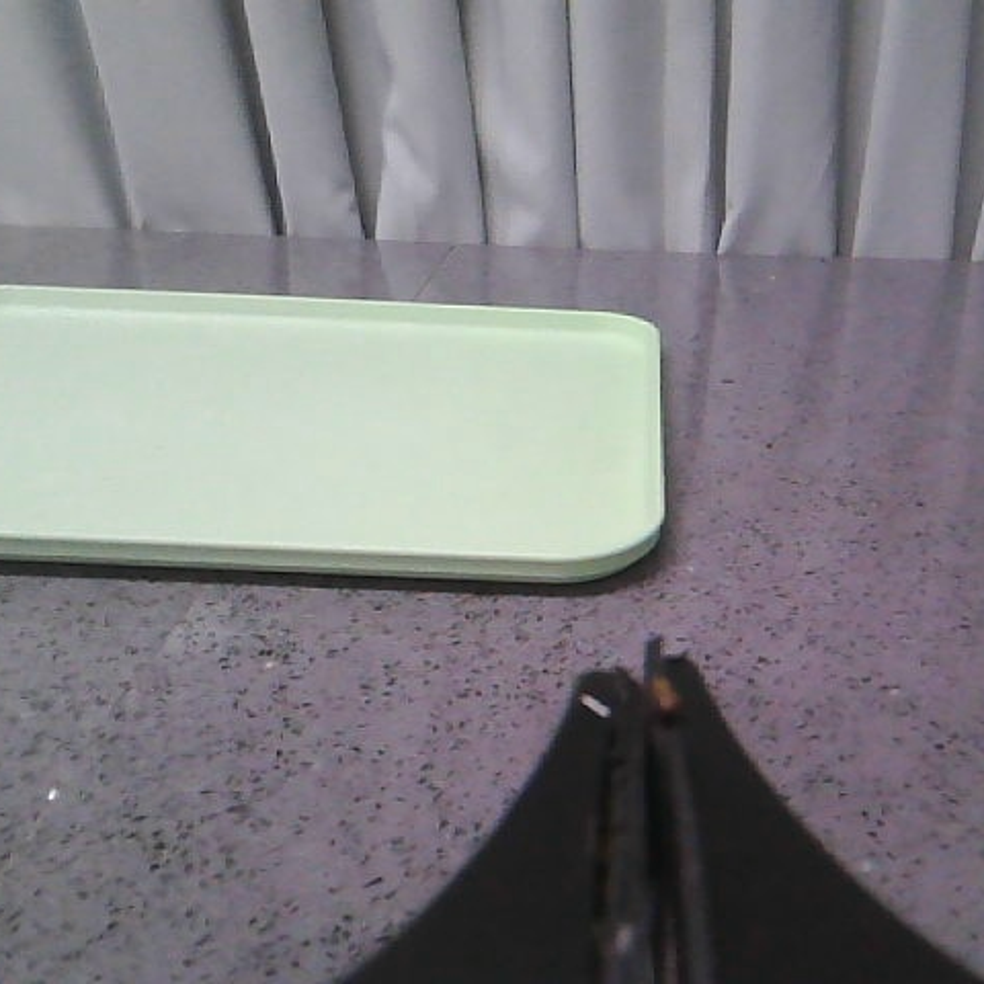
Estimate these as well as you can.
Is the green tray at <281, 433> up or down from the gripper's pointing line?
down
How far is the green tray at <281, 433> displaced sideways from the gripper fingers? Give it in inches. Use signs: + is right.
-5.4
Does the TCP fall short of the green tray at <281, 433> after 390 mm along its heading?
Nope
